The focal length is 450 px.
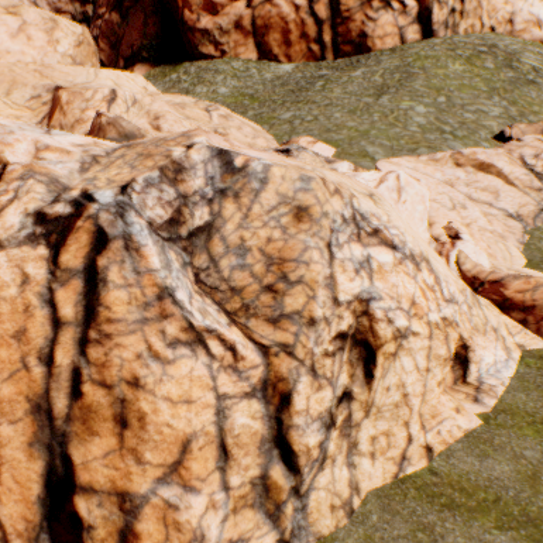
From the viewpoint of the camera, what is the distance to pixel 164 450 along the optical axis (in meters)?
7.87

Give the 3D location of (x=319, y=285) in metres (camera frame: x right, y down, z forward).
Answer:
(0.89, 0.31, 9.28)

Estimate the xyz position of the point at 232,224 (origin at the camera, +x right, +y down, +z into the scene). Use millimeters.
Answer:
(-908, -976, 9763)

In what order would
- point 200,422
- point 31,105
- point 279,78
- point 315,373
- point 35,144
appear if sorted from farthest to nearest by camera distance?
1. point 279,78
2. point 31,105
3. point 35,144
4. point 315,373
5. point 200,422

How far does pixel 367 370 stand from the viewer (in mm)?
9876

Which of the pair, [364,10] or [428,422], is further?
[364,10]

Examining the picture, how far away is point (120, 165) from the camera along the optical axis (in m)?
10.1

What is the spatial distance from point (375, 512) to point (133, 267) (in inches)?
286

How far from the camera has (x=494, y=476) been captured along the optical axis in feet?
34.8

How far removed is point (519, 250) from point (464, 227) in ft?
8.16

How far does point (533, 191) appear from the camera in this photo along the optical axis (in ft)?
79.1

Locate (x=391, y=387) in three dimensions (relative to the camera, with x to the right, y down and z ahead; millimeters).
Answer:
(2533, 2564, 10268)

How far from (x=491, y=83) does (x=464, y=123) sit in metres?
8.86

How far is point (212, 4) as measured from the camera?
45.9 metres

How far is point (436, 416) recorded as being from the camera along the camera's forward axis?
11.4m

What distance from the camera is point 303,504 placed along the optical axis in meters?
9.08

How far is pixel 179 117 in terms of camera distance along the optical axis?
77.9 feet

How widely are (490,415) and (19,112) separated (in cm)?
2606

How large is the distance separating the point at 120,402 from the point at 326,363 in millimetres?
4034

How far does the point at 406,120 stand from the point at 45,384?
28938 millimetres

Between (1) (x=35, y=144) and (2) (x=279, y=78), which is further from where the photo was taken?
(2) (x=279, y=78)

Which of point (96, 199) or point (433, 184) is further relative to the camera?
point (433, 184)

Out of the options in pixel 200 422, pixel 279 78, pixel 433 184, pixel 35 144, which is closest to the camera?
pixel 200 422
